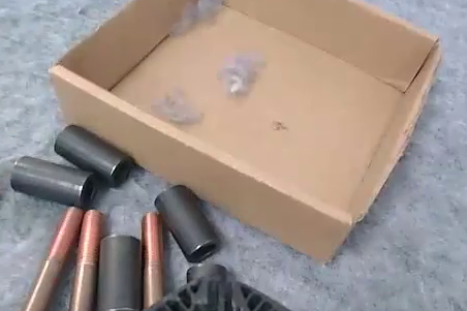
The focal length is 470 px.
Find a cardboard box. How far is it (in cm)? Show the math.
Pixel: (297, 156)
Endpoints: (117, 15), (397, 158)
Size in the image = √((397 - 117)² + (158 - 15)²) = 314 px
Physical size ≈ 16.7 cm
Depth = focal length × physical size / size in the image = 470 × 16.7 / 314 = 25.0 cm
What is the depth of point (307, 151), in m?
0.271
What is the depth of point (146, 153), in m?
0.235
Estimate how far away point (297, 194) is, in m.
0.204
